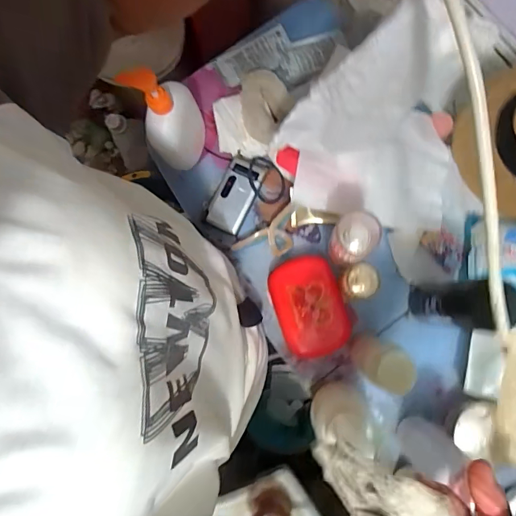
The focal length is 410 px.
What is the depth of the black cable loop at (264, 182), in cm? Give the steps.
Opposite edges: (267, 159), (267, 204)
Real size ≈ 6.2 cm
Size in the image = 204 - 159 = 45 px
Distance = focal length × real size / size in the image = 410 × 6.2 / 45 = 56.5 cm
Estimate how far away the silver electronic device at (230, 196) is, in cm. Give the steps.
Opposite edges: (252, 160), (219, 230)
Real size ≈ 10.6 cm
Size in the image = √((252 - 219)² + (230 - 160)²) = 77 px
Distance = focal length × real size / size in the image = 410 × 10.6 / 77 = 56.4 cm
